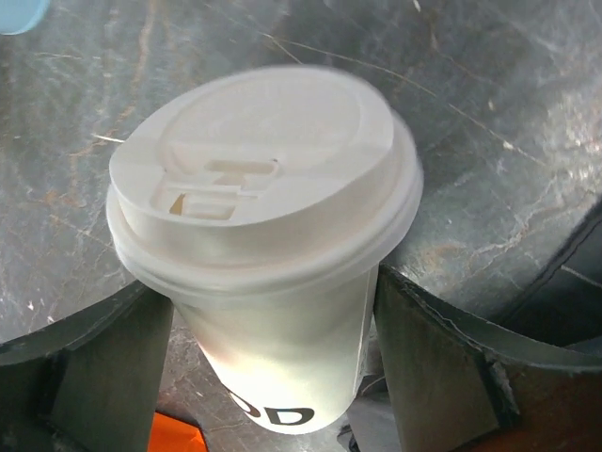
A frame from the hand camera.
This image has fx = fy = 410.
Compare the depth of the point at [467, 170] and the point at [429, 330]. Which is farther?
My answer is the point at [467, 170].

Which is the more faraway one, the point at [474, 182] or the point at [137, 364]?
The point at [474, 182] is more distant.

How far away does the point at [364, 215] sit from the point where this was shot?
I'd estimate 0.095 m.

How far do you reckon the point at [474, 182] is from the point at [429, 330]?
It's about 0.092 m.

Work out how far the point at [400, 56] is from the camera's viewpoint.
Roughly 0.157 m from the viewpoint.

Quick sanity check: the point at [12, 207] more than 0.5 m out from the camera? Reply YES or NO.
NO

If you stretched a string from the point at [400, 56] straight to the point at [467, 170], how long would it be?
Around 0.052 m.

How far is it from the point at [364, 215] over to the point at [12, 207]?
Somewhere around 0.315 m.

